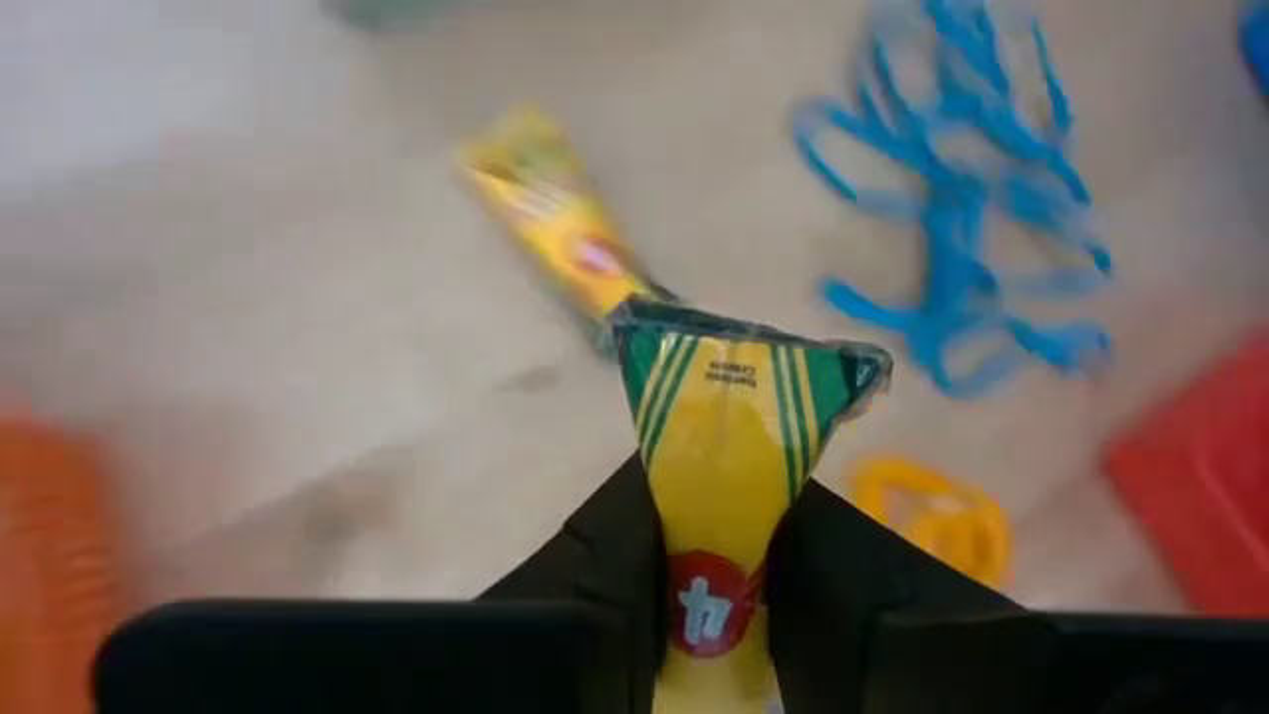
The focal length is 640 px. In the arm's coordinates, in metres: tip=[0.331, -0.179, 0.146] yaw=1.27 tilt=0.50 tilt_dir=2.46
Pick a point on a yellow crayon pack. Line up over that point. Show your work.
Yellow crayon pack: at (724, 447)
Where the gripper would land: (593, 454)
Offset right in the picture ≈ -0.007 m, ignoring height (the point only appears right of the landing spot because of the viewpoint)
Offset up in the picture ≈ 0.005 m
Picture right, in the arm's axes = (cos(yaw), sin(yaw)) = (cos(1.27), sin(1.27)) = (0.296, 0.955)
Picture up, in the arm's axes = (-sin(yaw), cos(yaw)) = (-0.955, 0.296)
Move = offset right × picture right + offset up × picture up = -0.007 × (0.296, 0.955) + 0.005 × (-0.955, 0.296) = (-0.007, -0.005) m
New position = tip + move = (0.331, -0.179) + (-0.007, -0.005) = (0.324, -0.184) m
Length of the move = √((-0.007)² + (-0.005)²) = 0.009 m
Lined up already (within 0.02 m)? 0.009 < 0.02, so yes
